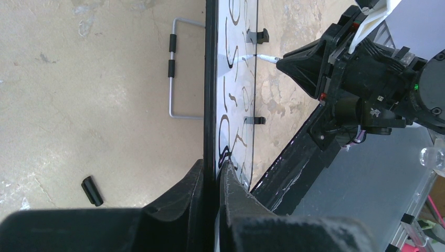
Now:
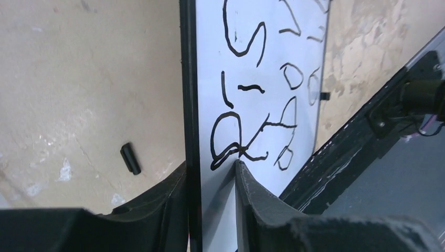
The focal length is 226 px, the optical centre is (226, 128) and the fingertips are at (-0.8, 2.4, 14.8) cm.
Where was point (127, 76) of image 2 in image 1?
[86, 116]
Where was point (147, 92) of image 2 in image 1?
[105, 128]
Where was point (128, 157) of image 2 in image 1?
[90, 189]
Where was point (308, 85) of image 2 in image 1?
[250, 110]
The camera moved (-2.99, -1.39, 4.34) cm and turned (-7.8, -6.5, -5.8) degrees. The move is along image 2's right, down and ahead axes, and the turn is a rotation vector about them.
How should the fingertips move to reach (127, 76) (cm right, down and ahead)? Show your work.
Same point in image 1: (86, 116)
Lens distortion: small
Without the rotation = (86, 116) rotated by (7.8, 6.5, 5.8) degrees = (120, 74)
Parallax in x = 120 - 127 = -7 px, too small to triangulate
Depth ≈ 26.8 cm
Right of the camera = (x - centre x) * depth / focal length = (127 - 226) * 26.8 / 226 = -11.7 cm
Down from the camera = (y - centre y) * depth / focal length = (76 - 128) * 26.8 / 226 = -6.2 cm
From the fingertips = (right, down, depth) - fingertips = (-11.7, -6.2, 26.8) - (-0.8, 2.4, 14.8) = (-10.9, -8.6, 12.0) cm
Would the fingertips close on that exact spot? no
